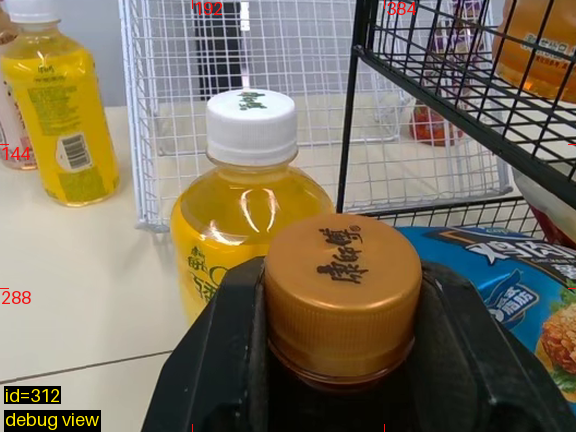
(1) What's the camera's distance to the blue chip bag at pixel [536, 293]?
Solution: around 158 millimeters
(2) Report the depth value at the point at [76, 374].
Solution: around 230 millimeters
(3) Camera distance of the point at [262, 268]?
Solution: around 82 millimeters
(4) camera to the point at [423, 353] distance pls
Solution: around 73 millimeters
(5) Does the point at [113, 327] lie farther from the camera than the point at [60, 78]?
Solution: no
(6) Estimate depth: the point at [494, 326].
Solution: around 64 millimeters
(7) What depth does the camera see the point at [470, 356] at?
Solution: around 59 millimeters
